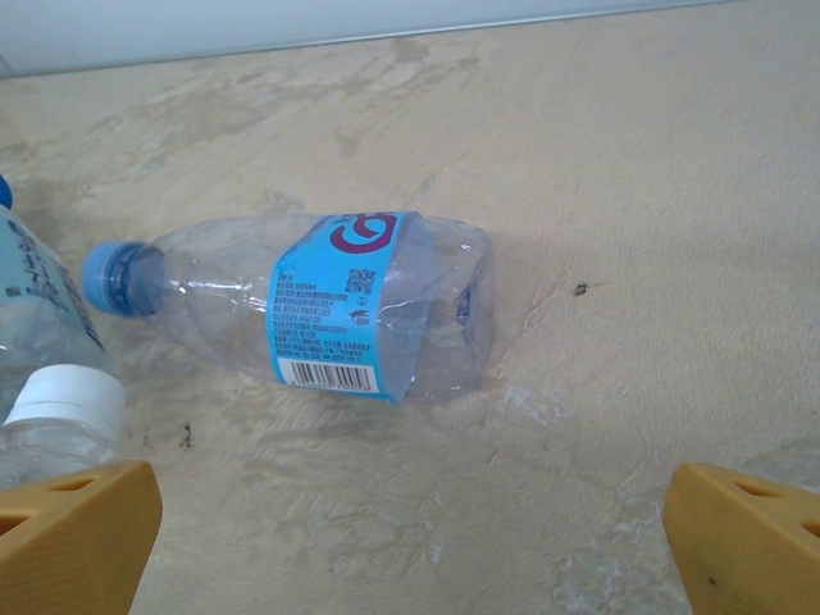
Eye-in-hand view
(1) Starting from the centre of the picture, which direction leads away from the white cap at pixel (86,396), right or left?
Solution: right
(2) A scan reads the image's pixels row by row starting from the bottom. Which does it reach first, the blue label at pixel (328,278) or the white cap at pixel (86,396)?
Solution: the white cap
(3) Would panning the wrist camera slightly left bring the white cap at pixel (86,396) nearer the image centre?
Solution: yes
